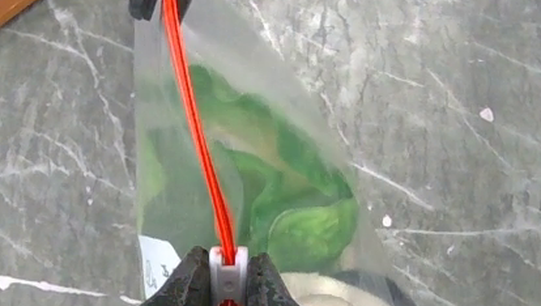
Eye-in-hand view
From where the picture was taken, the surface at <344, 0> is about 46.2 centimeters away.
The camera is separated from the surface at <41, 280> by 42.2 centimeters.
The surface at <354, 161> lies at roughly 41.5 centimeters from the camera.
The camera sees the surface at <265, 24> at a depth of 46.6 centimeters.
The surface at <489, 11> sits 44.0 centimeters from the camera.
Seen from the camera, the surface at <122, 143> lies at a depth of 45.0 centimeters.
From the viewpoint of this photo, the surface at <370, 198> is 40.5 centimeters away.
